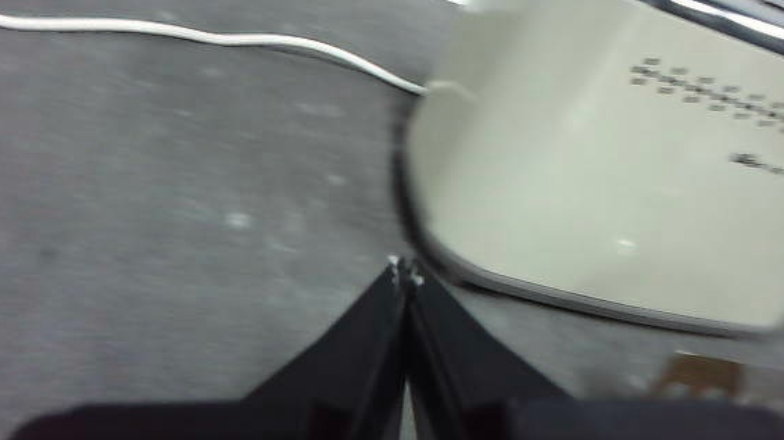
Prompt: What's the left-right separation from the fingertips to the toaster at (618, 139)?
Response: Right: 9.2 cm.

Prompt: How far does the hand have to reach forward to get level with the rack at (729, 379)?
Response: Approx. 9.7 cm.

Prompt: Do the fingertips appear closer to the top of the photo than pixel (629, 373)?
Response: Yes.

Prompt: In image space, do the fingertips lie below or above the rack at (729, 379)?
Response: Above.

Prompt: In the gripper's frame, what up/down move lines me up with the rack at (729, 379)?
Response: Down: 10.7 cm.

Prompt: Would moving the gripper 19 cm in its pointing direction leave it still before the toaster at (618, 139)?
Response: No.

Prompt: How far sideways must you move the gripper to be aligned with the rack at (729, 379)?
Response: Right: 13.3 cm.

